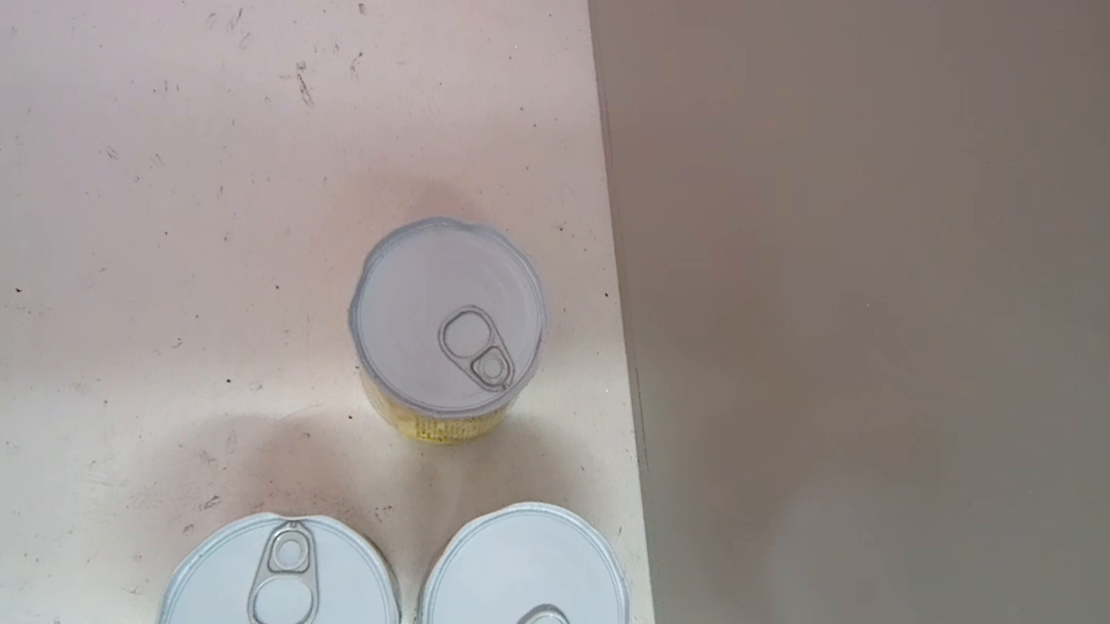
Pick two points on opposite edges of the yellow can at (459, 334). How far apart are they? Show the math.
True span ≈ 7.1 cm
Edges: (350, 313), (540, 350)
Span in the image = √((540 - 350)² + (350 - 313)²) = 194 px
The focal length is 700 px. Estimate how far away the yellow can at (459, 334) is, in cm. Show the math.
Depth = focal length × true span / span in the image = 700 × 7.1 / 194 = 25.6 cm
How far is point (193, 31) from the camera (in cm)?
32.9
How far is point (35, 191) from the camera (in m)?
0.29
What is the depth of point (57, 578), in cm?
26.4
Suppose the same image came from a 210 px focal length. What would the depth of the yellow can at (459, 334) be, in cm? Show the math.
Depth = focal length × true span / span in the image = 210 × 7.1 / 194 = 7.7 cm
